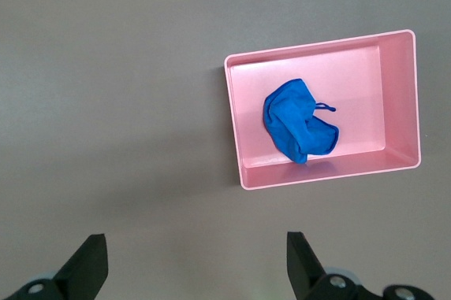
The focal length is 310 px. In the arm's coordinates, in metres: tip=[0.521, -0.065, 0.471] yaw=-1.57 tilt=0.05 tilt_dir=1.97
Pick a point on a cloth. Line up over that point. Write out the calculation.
Cloth: at (300, 134)
Spot straight below the gripper: (220, 124)
Error right in the image ≈ 0.149 m
Error up in the image ≈ -0.010 m
Image right, in the arm's axes = (cos(yaw), sin(yaw)) = (cos(-1.57), sin(-1.57)) = (0.001, -1.000)
Image up, in the arm's axes = (-sin(yaw), cos(yaw)) = (1.000, 0.001)
Move = error right * image right + error up * image up = 0.149 * (0.001, -1.000) + (-0.010) * (1.000, 0.001) = (-0.010, -0.149) m
New position = tip + move = (0.521, -0.065) + (-0.010, -0.149) = (0.511, -0.214) m
Length of the move = sqrt((-0.010)^2 + (-0.149)^2) = 0.149 m
Lined up already (within 0.02 m)? 0.149 >= 0.02, so no
